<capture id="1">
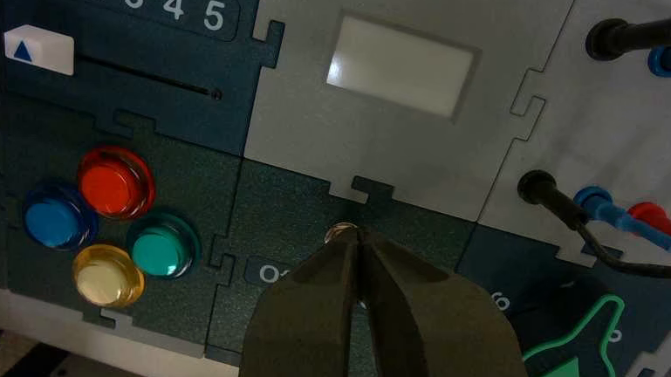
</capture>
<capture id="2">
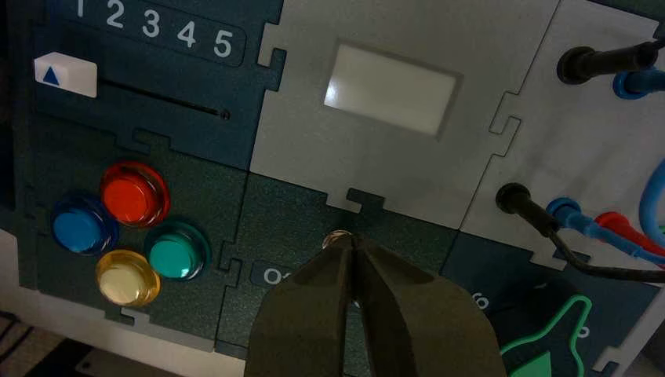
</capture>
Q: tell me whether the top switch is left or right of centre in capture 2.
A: left
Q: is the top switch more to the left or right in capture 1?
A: left
